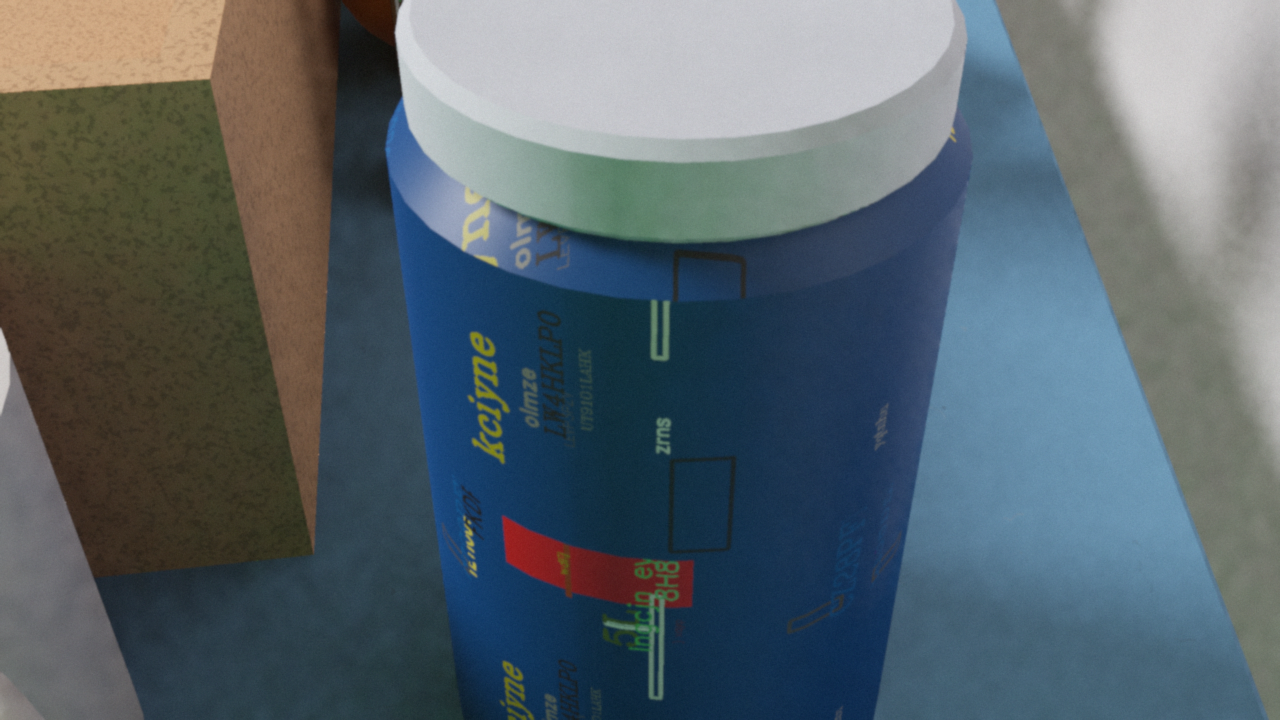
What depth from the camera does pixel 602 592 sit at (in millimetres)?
211

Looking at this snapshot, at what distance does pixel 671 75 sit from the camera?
0.177 m

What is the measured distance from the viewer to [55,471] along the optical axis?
291 mm

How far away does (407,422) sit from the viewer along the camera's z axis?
0.351m

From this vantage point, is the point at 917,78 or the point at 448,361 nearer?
the point at 917,78

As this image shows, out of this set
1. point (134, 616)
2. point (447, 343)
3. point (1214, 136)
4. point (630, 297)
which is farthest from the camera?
point (1214, 136)

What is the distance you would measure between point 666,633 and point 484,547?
0.032 meters

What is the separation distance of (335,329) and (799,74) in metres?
0.229

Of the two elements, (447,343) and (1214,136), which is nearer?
(447,343)

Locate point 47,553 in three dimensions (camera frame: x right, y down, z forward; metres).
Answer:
(-0.097, 0.032, 0.229)

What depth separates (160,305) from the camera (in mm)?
268

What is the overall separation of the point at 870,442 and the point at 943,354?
0.176m

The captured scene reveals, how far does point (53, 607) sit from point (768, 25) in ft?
0.489

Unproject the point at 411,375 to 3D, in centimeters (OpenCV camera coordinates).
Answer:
(-6.0, 0.4, 36.5)

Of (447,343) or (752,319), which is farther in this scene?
(447,343)

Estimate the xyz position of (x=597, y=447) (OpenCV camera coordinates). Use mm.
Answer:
(-6, 12, 192)

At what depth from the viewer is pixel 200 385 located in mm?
282

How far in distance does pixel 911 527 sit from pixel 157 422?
6.60 inches

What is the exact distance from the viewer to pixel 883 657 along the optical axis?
0.260 metres

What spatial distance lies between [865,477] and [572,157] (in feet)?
0.234

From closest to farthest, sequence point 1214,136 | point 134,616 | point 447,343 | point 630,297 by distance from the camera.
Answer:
point 630,297
point 447,343
point 134,616
point 1214,136

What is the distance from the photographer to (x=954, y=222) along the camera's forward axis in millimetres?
195

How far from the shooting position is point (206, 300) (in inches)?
10.59
